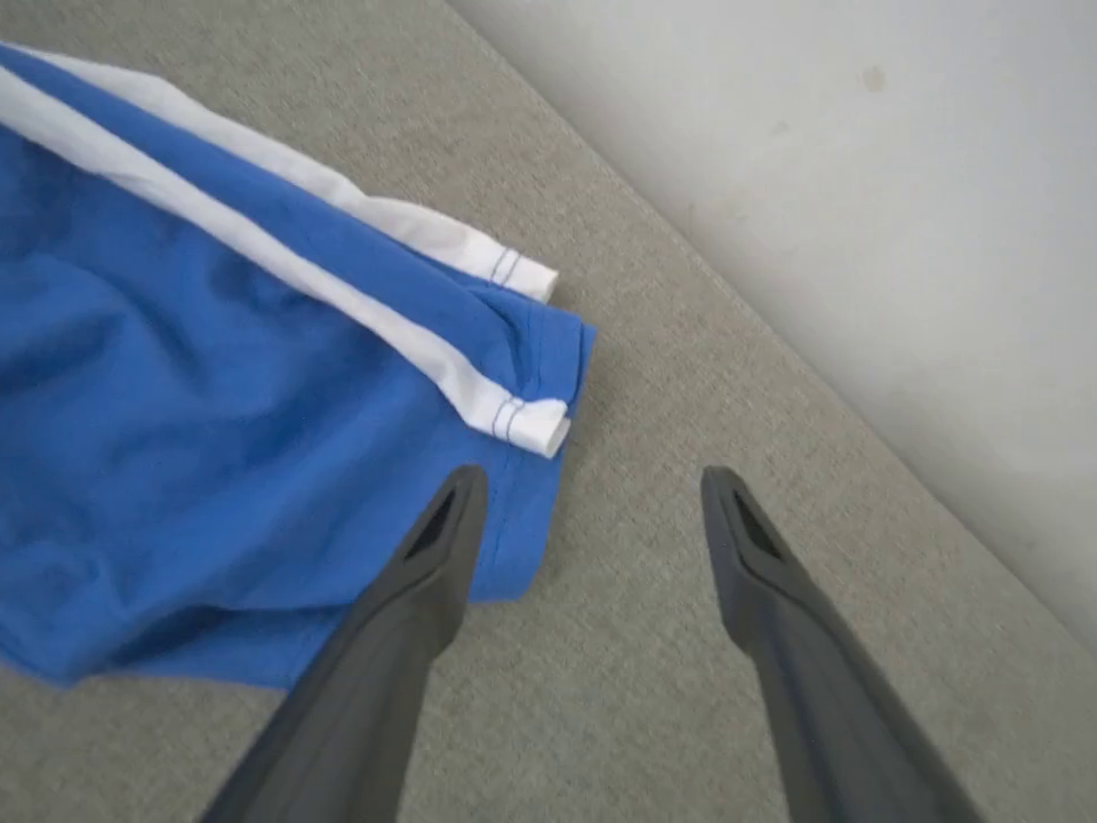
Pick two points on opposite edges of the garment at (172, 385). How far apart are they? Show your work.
Actual size ≈ 17.6 cm
Endpoints: (85, 676), (250, 130)
Size in the image = √((250 - 85)² + (676 - 130)²) = 570 px
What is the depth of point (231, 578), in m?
0.149
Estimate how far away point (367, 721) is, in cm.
6.1
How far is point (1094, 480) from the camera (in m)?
0.286
